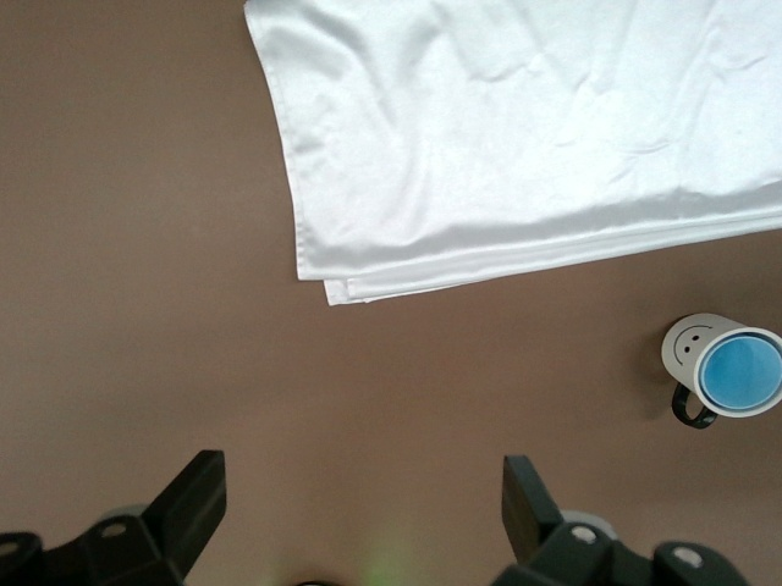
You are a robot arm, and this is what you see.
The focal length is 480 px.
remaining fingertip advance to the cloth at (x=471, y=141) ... 38 cm
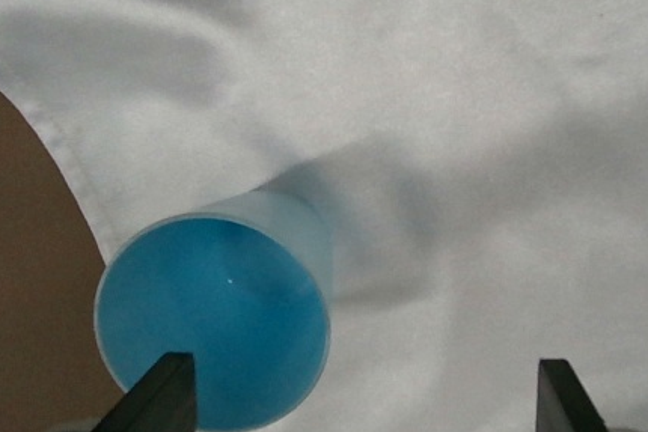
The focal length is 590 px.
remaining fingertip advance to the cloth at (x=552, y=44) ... 9 cm
